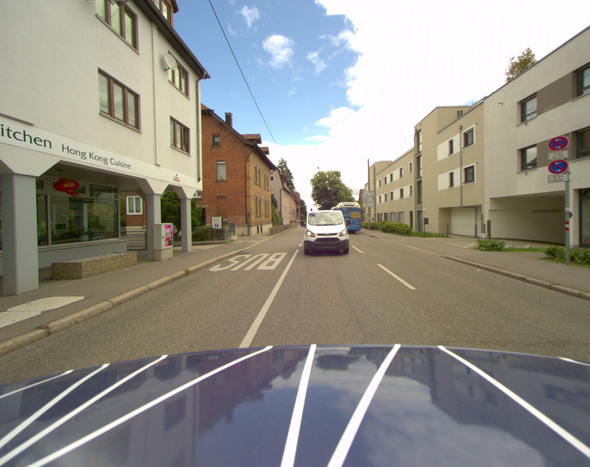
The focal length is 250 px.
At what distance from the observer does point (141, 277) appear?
25.5 feet

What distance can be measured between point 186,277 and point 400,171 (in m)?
32.9

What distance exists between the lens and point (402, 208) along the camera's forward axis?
3293 cm

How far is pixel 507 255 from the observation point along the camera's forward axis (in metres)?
9.18

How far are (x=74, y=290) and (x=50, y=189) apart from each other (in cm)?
338

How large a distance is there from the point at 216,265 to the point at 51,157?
219 inches

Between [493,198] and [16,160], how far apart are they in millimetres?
21507

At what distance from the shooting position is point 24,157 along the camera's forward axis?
18.7 feet

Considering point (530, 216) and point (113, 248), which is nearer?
point (113, 248)

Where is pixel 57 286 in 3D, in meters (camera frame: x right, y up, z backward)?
(-6.12, -1.34, -7.07)

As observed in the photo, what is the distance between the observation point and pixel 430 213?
24.8 m

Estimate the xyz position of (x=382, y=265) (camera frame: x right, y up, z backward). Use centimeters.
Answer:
(321, -112, -881)

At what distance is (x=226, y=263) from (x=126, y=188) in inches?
220

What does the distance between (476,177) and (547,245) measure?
243 inches

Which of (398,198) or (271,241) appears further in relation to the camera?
(398,198)

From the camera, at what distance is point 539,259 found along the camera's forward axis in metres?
8.31

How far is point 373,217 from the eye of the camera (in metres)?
50.3

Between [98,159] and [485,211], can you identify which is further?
[485,211]

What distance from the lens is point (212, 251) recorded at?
14389 mm

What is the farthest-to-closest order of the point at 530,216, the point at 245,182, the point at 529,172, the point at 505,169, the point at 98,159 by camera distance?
the point at 245,182, the point at 530,216, the point at 505,169, the point at 529,172, the point at 98,159

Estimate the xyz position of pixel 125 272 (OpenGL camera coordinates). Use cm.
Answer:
(-540, -122, -857)

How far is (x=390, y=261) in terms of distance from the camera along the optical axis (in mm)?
9449

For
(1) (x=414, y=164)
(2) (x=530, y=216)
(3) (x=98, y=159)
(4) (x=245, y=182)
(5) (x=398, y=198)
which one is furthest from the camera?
(5) (x=398, y=198)
